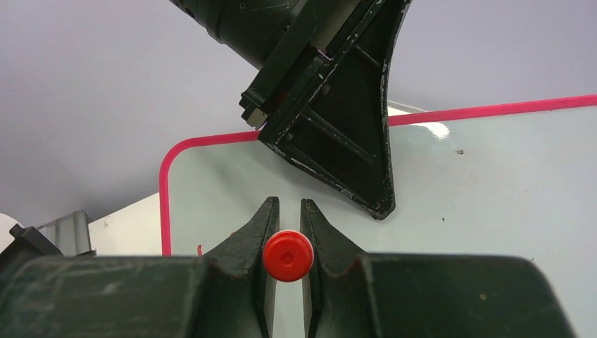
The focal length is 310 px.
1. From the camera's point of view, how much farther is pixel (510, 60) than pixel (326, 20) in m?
0.431 m.
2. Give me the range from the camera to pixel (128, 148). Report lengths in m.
It's 0.599 m away.
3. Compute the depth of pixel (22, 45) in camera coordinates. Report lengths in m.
Depth: 0.460 m.
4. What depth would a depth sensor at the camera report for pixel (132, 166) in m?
It's 0.617 m away.
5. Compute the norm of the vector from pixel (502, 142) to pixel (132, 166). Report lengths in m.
Somewhere around 0.633 m.
